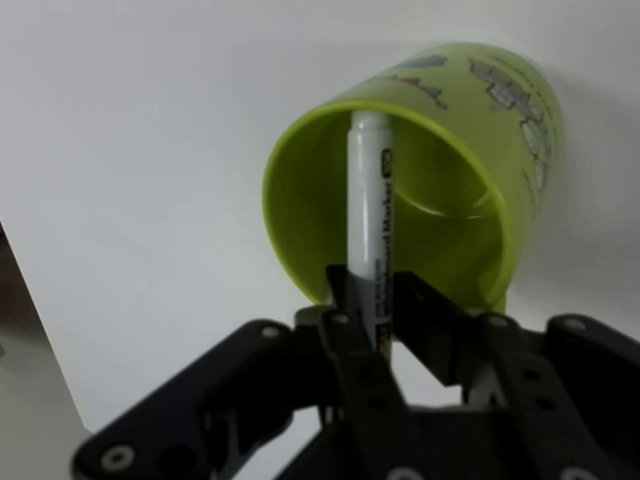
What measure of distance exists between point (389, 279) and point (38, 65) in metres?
0.34

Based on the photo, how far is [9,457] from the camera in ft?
2.89

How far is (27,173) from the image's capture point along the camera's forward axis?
43.6 centimetres

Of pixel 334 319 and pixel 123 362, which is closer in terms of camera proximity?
pixel 334 319

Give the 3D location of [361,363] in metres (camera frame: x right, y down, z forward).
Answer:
(0.008, 0.026, 0.102)

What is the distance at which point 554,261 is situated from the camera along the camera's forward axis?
23.3 centimetres

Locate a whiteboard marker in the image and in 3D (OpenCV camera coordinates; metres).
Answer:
(369,193), at (0.015, -0.014, 0.148)

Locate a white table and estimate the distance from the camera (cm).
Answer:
(159, 199), 35.6 cm

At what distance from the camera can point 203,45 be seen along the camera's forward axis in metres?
0.27

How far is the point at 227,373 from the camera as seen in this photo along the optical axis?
0.10 m

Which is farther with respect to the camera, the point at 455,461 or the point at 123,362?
the point at 123,362

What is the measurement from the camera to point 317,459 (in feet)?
0.28

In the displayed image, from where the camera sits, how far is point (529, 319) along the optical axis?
0.834ft

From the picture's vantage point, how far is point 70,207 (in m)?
0.43

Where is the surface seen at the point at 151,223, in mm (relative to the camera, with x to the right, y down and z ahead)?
(-133, -13, 377)

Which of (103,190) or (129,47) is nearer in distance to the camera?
(129,47)

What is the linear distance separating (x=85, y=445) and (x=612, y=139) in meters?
0.21

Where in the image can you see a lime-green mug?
(480,120)

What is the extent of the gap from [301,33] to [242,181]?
0.332 ft

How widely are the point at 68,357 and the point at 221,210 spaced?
1.363 ft
